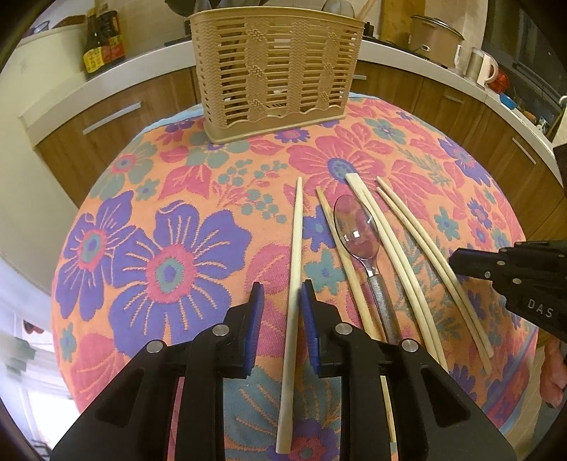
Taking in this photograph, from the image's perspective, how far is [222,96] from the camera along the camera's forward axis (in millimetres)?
173

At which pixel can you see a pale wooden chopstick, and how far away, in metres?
(293,255), 0.143 metres

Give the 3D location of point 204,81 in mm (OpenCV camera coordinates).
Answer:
(-75, -146, 159)

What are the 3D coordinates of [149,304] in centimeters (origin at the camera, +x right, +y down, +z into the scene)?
(-8.9, 4.6, 12.0)

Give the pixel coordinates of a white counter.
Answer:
(149, 60)

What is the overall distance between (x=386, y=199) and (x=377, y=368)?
155mm

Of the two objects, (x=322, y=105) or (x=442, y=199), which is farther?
(x=322, y=105)

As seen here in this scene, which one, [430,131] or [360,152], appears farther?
[430,131]

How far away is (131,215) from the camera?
15.8 centimetres

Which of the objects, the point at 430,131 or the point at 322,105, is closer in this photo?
the point at 322,105

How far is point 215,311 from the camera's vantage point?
0.402ft

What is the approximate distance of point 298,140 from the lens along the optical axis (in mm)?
221

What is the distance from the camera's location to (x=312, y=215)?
16.5cm

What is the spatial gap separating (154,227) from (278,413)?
6.23 inches

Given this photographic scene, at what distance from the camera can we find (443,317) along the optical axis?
0.121 m

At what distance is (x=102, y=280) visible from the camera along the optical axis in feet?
0.406

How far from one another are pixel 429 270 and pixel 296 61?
0.227 metres

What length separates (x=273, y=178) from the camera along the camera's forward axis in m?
0.186

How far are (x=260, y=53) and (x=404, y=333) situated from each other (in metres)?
0.254

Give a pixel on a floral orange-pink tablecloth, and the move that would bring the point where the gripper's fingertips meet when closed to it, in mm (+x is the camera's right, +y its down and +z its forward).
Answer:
[198, 198], offset (-70, -65, 40)

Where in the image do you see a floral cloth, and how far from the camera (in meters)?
(177, 220), 0.157 meters
